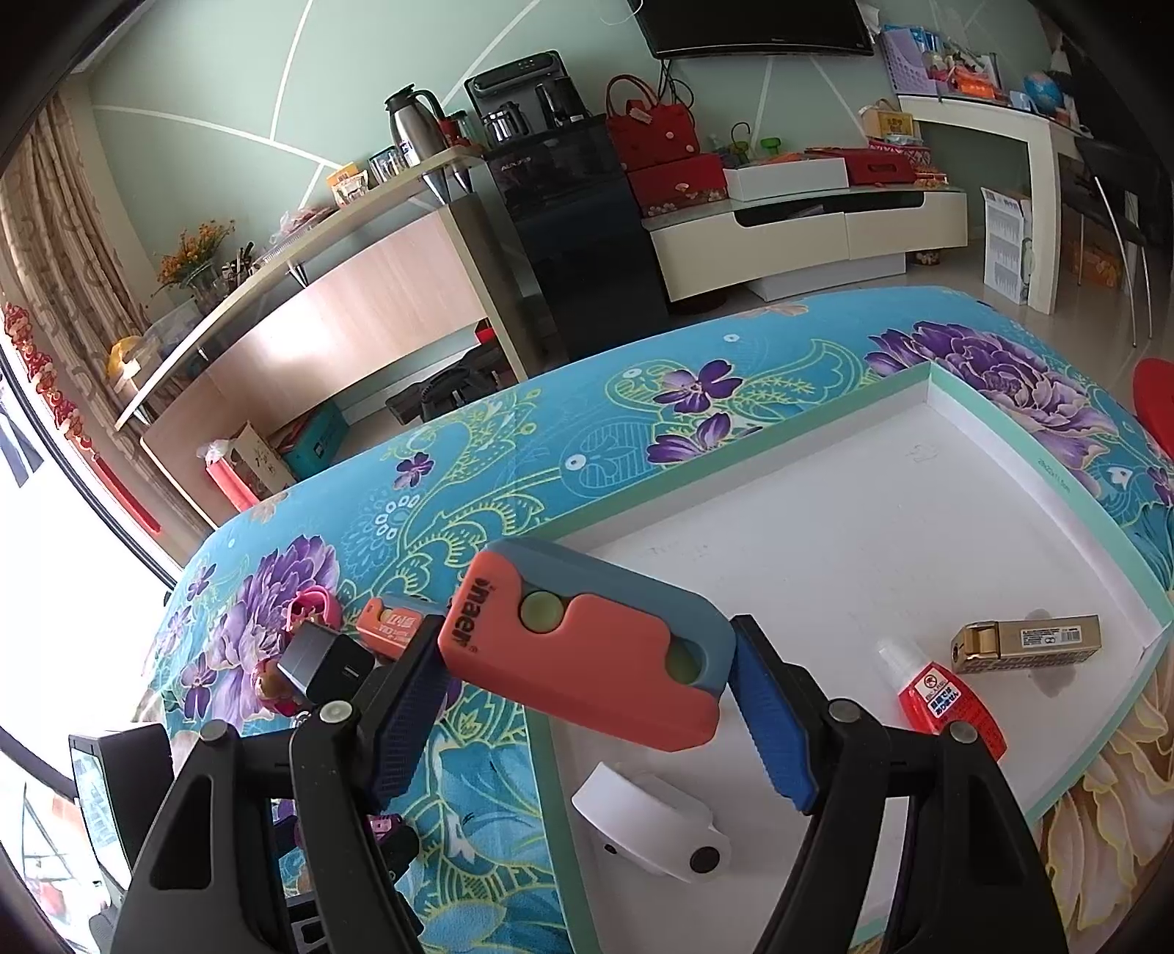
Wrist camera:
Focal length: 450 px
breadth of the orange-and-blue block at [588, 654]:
0.039 metres
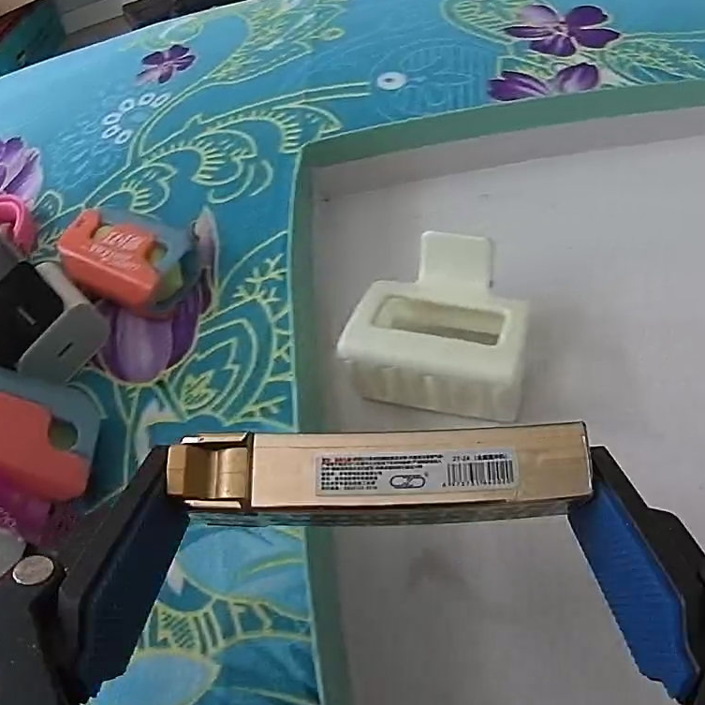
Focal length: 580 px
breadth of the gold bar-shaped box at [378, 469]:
0.014 metres
